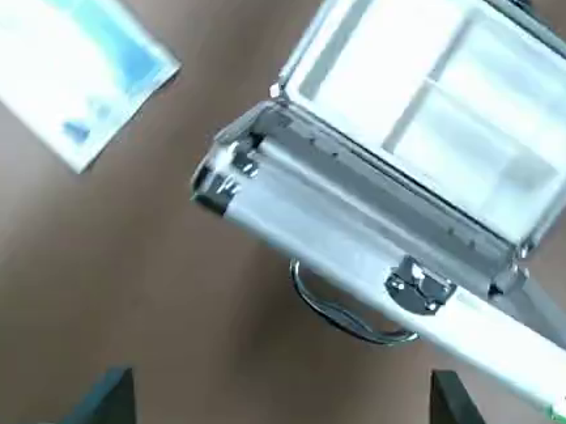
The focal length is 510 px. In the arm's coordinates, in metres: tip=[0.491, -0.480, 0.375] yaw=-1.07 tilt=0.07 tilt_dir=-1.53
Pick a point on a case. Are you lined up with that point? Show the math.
Case: pixel (430, 127)
Where the gripper would land: (286, 204)
Error right in the image ~ 0.125 m
Error up in the image ~ 0.077 m
Image right, in the arm's axes = (cos(yaw), sin(yaw)) = (cos(-1.07), sin(-1.07)) = (0.480, -0.877)
Image up, in the arm's axes = (-sin(yaw), cos(yaw)) = (0.877, 0.480)
Move = error right * image right + error up * image up = 0.125 * (0.480, -0.877) + 0.077 * (0.877, 0.480) = (0.128, -0.073) m
New position = tip + move = (0.491, -0.480) + (0.128, -0.073) = (0.619, -0.553) m
Length of the move = sqrt(0.128**2 + (-0.073)**2) = 0.147 m
Lined up (within 0.02 m)? 0.147 >= 0.02, so no
